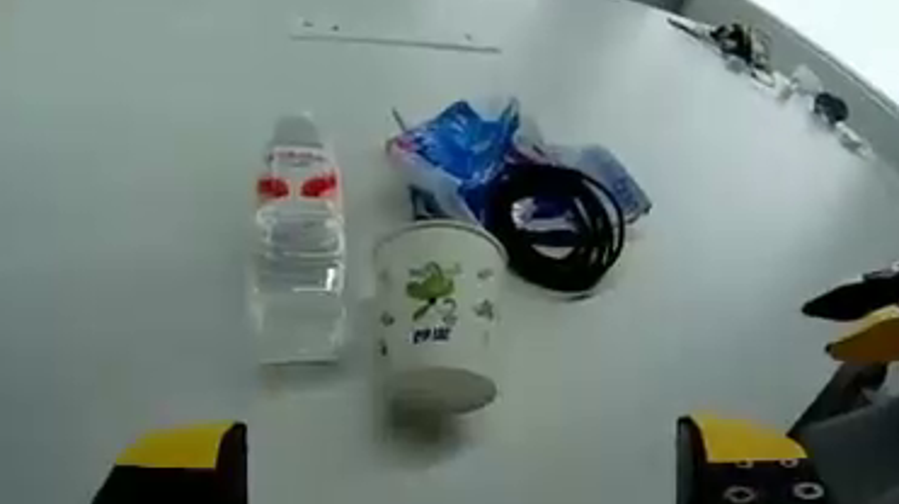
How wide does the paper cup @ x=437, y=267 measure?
Best guess: 5.7 cm.
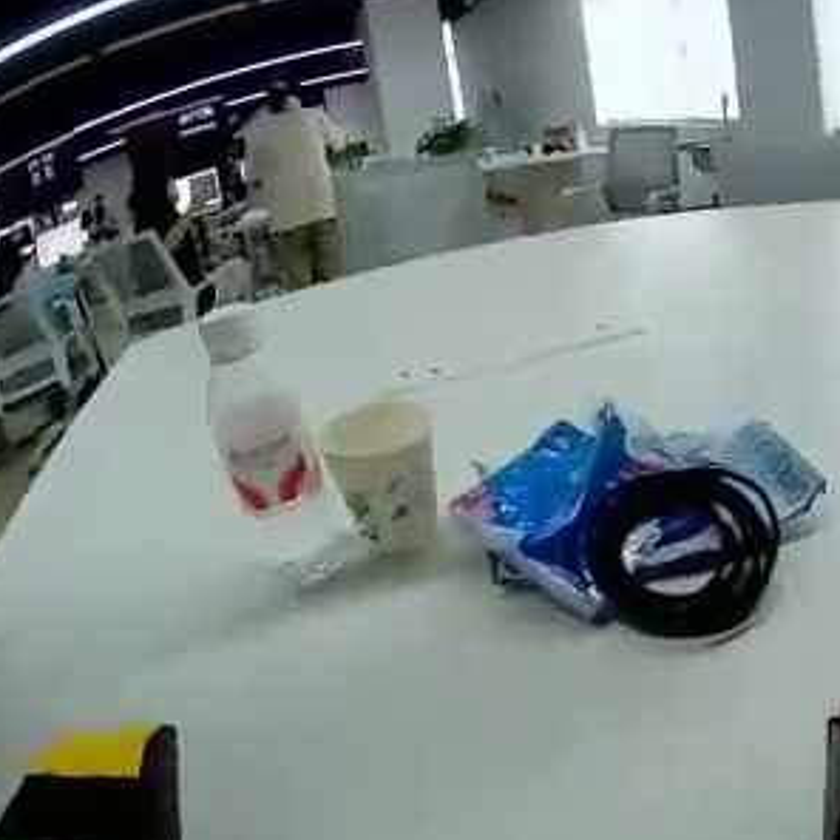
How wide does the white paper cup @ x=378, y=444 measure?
Best guess: 6.0 cm.
